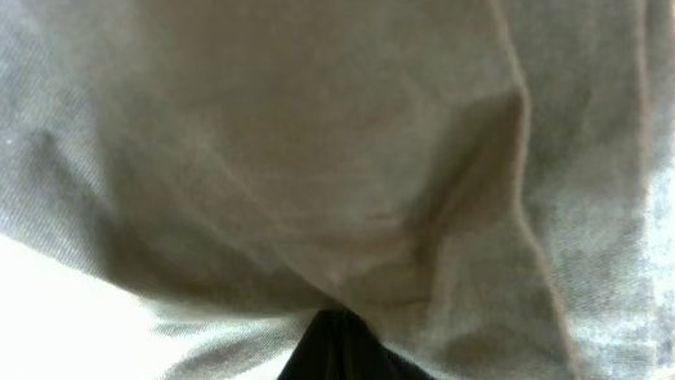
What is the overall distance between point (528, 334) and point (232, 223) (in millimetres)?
66

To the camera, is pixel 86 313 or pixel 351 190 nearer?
pixel 351 190

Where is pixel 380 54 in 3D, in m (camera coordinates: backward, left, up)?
(-0.062, -0.006, 0.020)

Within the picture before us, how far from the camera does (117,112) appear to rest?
0.070m

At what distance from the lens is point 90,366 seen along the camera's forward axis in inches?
4.29

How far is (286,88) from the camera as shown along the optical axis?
0.066 metres

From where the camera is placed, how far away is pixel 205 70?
0.065 meters

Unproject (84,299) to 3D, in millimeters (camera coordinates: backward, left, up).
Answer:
(-93, 56, -24)

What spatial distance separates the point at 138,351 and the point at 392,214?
0.074 m

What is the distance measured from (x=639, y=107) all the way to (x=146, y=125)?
0.080 metres

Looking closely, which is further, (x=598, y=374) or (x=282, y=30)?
(x=598, y=374)

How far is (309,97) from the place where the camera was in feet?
0.218

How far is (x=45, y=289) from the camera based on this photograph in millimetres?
93

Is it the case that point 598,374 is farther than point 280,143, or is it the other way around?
point 598,374

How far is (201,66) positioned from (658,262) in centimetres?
9.1

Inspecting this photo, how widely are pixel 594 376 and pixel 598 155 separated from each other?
6.1 centimetres

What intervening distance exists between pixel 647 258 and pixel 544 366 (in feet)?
0.106

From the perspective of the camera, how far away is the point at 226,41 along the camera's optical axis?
0.205ft

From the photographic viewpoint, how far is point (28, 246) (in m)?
0.085

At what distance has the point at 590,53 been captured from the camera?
61mm

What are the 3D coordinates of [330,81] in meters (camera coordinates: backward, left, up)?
(-0.065, 0.001, 0.017)
